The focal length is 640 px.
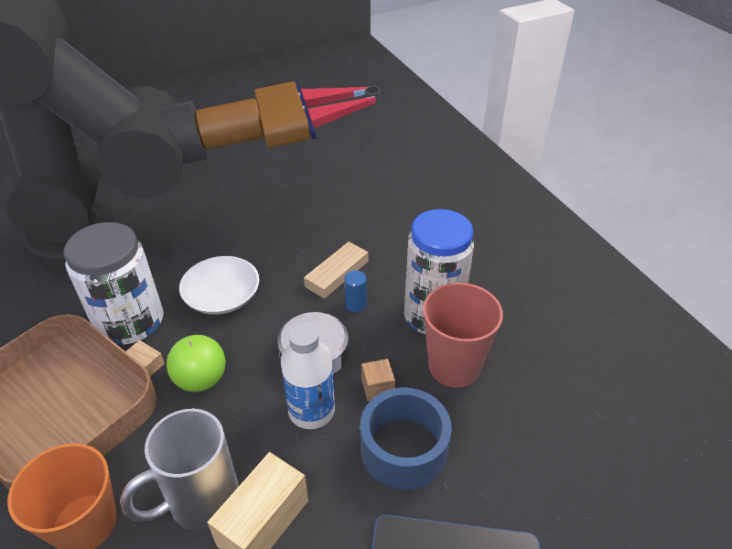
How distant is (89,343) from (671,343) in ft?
2.404

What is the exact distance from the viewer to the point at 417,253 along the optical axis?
73.6 cm

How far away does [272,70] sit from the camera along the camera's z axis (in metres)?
1.339

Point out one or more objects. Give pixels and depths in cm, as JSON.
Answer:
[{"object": "bowl", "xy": [219, 285], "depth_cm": 88.2}, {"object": "tray", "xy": [67, 392], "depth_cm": 75.7}, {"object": "bottle", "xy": [307, 378], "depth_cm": 65.9}, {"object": "cup", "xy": [459, 320], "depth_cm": 77.7}]

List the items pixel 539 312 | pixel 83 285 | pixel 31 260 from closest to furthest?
1. pixel 83 285
2. pixel 539 312
3. pixel 31 260

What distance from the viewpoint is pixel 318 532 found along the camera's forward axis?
0.638m

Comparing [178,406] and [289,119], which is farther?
[289,119]

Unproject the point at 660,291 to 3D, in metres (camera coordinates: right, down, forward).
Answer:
(0.401, 0.023, 0.877)

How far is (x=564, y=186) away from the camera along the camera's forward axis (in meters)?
2.551

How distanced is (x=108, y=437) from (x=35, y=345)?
191 mm

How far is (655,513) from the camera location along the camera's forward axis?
2.139ft

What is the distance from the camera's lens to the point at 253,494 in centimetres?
61.2

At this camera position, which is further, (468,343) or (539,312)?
(539,312)

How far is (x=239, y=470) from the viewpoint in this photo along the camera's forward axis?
2.254 ft

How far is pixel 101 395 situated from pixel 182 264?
9.11 inches

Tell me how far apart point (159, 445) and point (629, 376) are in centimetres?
54.1

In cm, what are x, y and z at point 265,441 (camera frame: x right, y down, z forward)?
(-11.1, 18.5, 71.2)

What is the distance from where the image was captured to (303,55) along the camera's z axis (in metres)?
1.390
